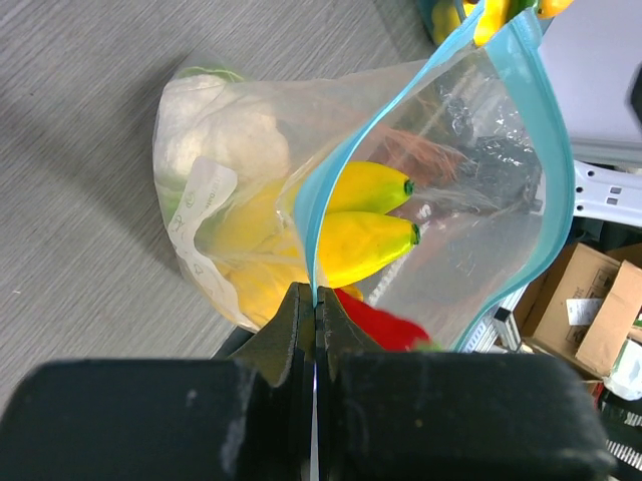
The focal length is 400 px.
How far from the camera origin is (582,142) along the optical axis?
0.71m

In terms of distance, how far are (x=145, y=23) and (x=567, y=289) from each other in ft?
4.12

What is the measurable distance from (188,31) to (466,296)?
0.872ft

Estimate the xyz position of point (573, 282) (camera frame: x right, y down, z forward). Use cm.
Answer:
(74.2, 11.6, 115.2)

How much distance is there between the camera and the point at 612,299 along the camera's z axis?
43.66 inches

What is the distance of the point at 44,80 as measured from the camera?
9.50 inches

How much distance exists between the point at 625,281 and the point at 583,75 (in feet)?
2.50

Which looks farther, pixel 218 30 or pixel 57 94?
pixel 218 30

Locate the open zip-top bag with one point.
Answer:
[471, 201]

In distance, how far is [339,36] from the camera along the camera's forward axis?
1.237 ft

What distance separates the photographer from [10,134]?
0.24m

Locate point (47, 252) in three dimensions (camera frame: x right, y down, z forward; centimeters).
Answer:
(-18.9, 0.6, 26.9)

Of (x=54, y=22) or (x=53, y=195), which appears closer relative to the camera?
(x=54, y=22)

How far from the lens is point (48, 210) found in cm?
26.2

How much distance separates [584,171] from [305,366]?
41.5 cm

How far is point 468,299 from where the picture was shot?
204mm

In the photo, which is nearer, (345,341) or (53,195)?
(345,341)

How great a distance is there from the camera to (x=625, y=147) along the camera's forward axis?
26.26 inches
